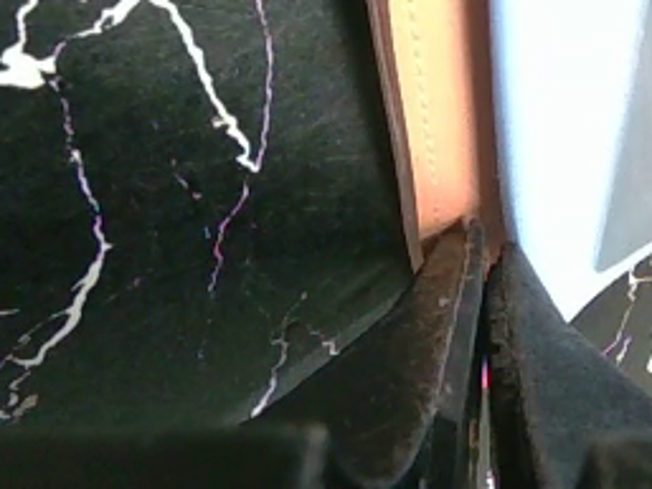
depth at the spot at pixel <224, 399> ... 137 millimeters.
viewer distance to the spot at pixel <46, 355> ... 111 millimeters.
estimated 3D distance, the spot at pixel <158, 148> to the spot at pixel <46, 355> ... 26 millimeters.
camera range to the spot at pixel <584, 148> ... 136 millimeters.
